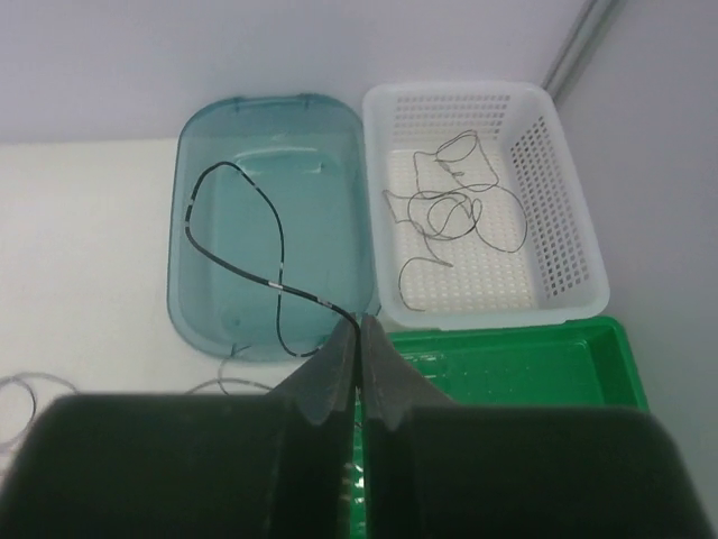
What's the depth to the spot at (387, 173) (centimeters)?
That's 65.8cm.

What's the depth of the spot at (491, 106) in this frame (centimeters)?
About 64.4cm from the camera.

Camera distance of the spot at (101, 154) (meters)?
0.667m, roughly.

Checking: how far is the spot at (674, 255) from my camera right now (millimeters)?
I'd estimate 450mm.

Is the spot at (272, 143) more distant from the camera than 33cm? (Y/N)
Y

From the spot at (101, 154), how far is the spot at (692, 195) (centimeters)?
77.0cm

